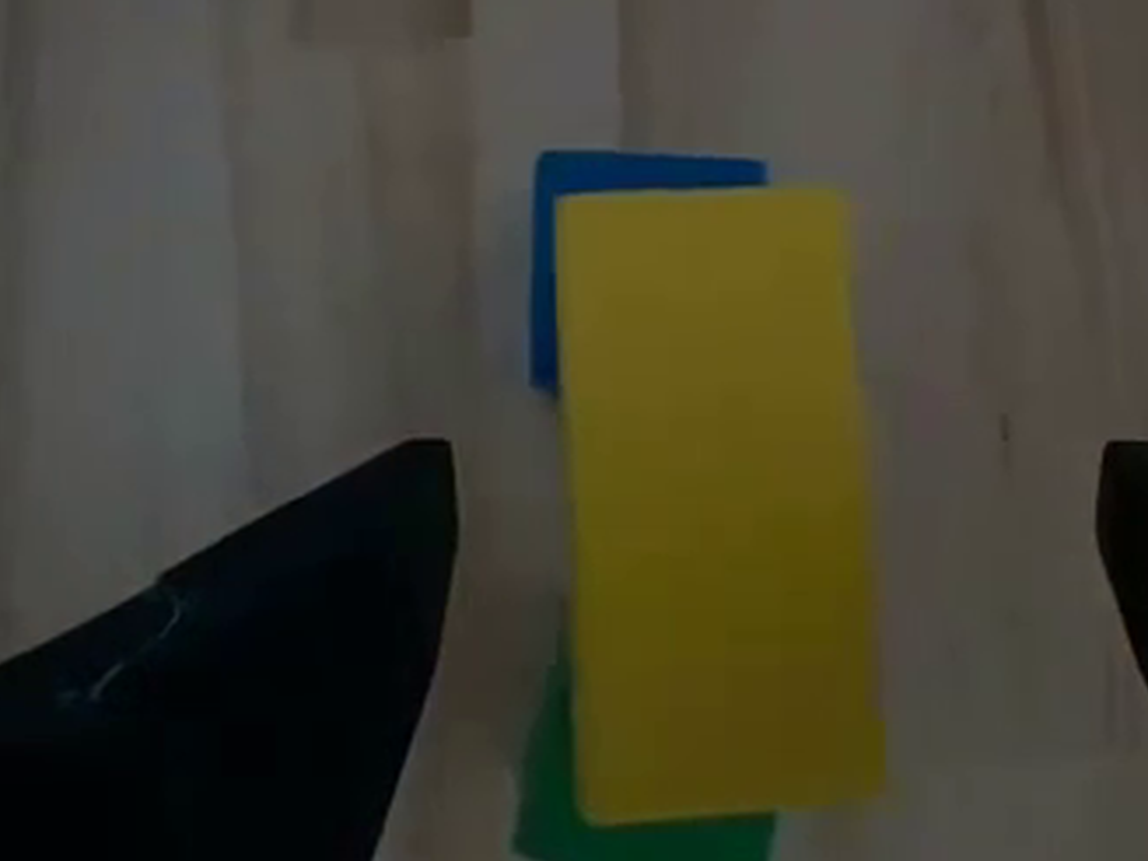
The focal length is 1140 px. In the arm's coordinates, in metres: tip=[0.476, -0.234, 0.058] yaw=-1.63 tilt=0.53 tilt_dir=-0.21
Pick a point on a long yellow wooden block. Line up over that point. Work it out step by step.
Long yellow wooden block: pixel (715, 498)
Going straight down, the gripper lands at: (781, 485)
Gap right in the image ≈ -0.007 m
Gap up in the image ≈ 0.000 m
Image right, in the arm's axes = (cos(yaw), sin(yaw)) = (cos(-1.63), sin(-1.63)) = (-0.059, -0.998)
Image up, in the arm's axes = (-sin(yaw), cos(yaw)) = (0.998, -0.059)
Move = gap right * image right + gap up * image up = -0.007 * (-0.059, -0.998) + 0.000 * (0.998, -0.059) = (0.000, 0.007) m
Goal = tip + move = (0.476, -0.234) + (0.000, 0.007) = (0.476, -0.227) m
Length of the move = sqrt(0.000^2 + 0.007^2) = 0.007 m
Already lined up (within 0.02 m)? 0.007 < 0.02, so yes
